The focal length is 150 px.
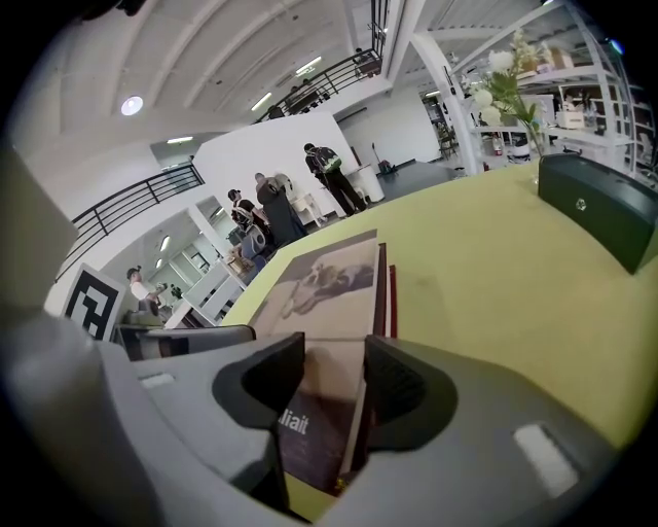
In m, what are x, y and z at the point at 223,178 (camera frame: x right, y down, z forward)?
(-2.924, -2.144, 3.389)

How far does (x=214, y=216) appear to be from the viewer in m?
6.068

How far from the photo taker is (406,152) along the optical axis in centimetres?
444.0

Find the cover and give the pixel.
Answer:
(320, 300)

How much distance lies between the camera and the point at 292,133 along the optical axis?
8.688 ft

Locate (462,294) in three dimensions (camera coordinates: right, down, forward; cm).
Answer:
(15.9, 4.5, 15.6)

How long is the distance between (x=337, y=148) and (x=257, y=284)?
324.1cm

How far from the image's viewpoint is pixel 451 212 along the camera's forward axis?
0.947ft

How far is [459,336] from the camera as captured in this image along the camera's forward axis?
12.6cm

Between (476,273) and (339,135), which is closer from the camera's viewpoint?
(476,273)

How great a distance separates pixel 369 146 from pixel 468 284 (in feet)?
19.522

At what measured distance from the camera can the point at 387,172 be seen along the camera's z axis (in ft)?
15.562

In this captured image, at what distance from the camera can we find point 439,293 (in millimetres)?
176

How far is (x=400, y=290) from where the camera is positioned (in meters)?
0.215

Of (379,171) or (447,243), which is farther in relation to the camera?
(379,171)

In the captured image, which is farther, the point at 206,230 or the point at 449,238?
the point at 206,230

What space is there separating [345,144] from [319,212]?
5.238 feet

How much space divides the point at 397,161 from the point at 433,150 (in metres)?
1.362
